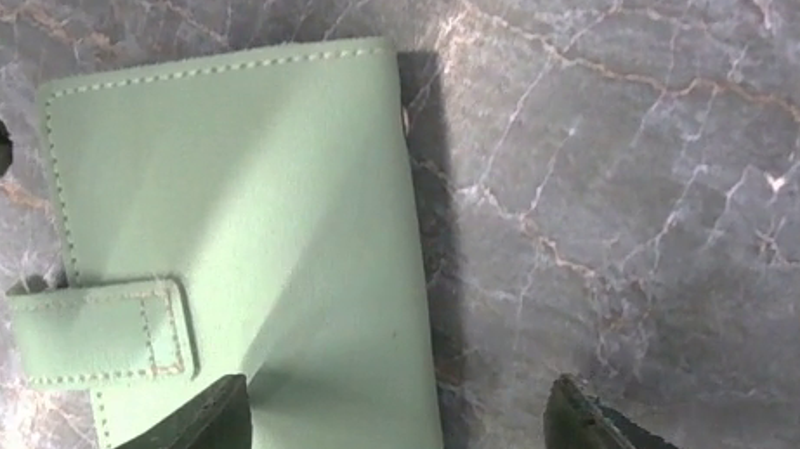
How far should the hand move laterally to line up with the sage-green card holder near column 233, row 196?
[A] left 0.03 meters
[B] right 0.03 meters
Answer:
[A]
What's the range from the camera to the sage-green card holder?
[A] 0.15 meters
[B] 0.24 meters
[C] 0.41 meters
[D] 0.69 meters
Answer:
[A]
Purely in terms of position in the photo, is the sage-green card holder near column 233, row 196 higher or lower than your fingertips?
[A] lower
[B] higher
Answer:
[B]
